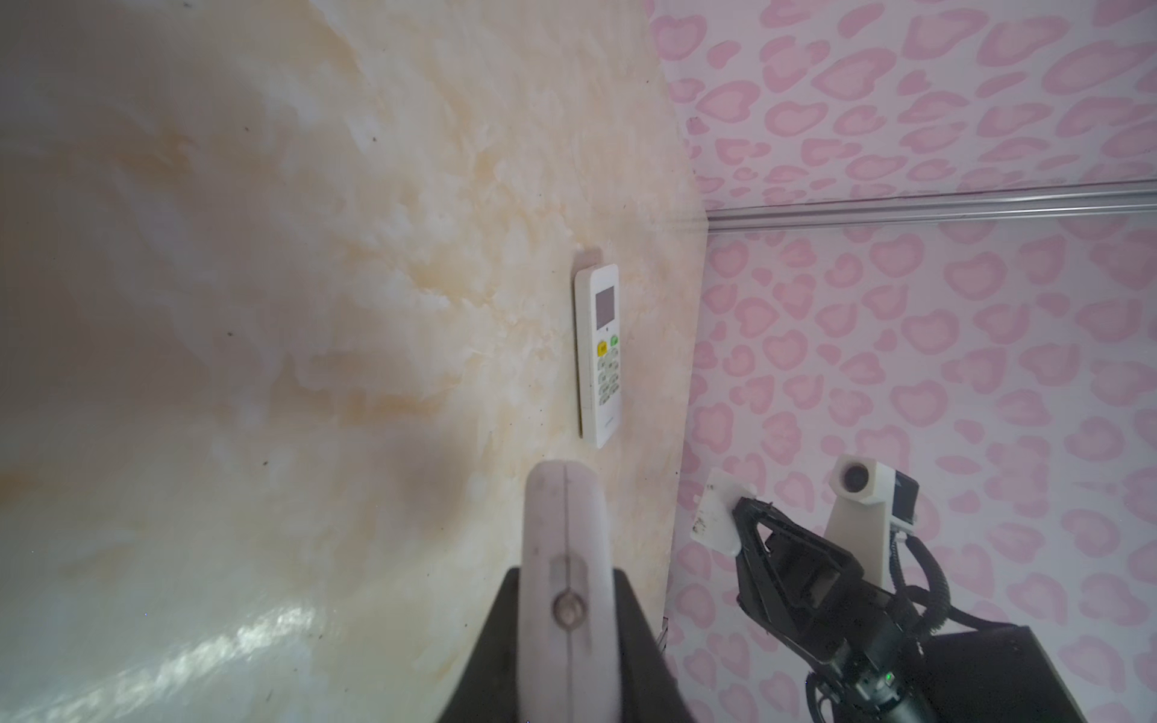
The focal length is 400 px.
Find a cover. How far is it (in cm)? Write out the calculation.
Position in the image: (718, 513)
Endpoints: (712, 549), (733, 478)
Apparent size = sqrt((733 - 712)^2 + (549 - 478)^2) = 74 px
Actual size: about 5.1 cm
Distance = focal length * actual size / apparent size = 400 * 5.1 / 74 = 27.6 cm
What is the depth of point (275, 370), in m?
0.12
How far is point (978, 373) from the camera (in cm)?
62.6
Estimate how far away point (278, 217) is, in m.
0.12
